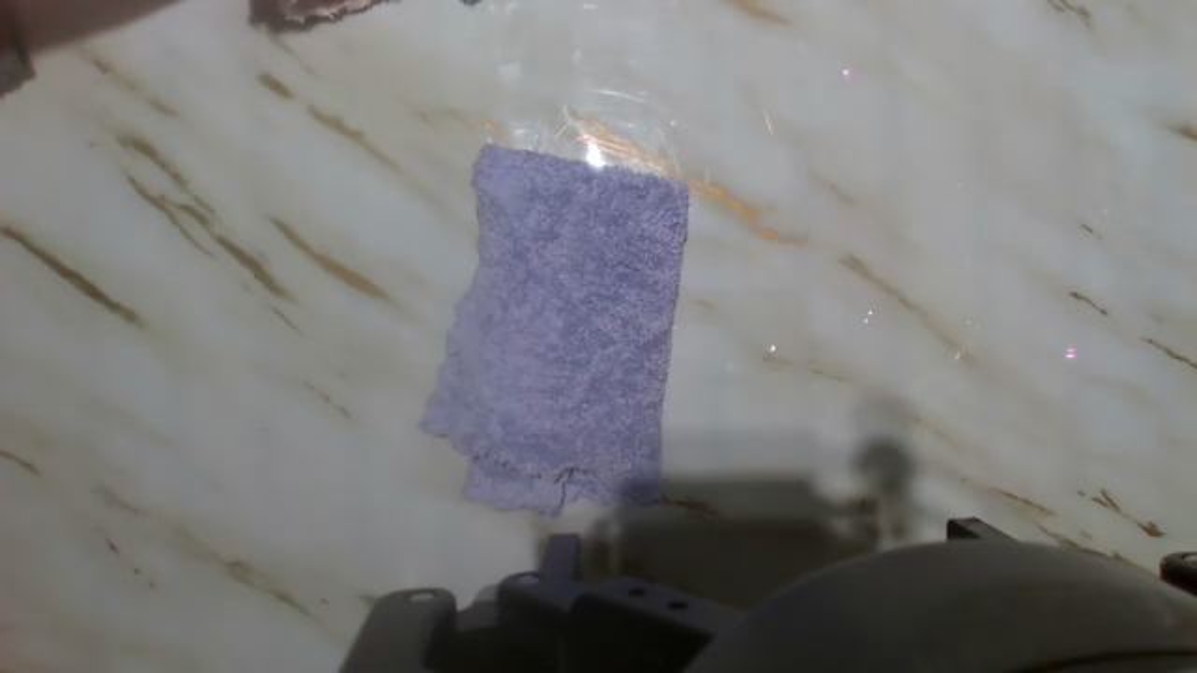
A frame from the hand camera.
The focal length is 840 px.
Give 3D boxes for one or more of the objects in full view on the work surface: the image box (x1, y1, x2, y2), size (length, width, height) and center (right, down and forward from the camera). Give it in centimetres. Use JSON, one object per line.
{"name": "purple towel", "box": [423, 146, 688, 516], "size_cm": [16.9, 11.7, 3.9], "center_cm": [-1.8, 0.4, 40.8]}

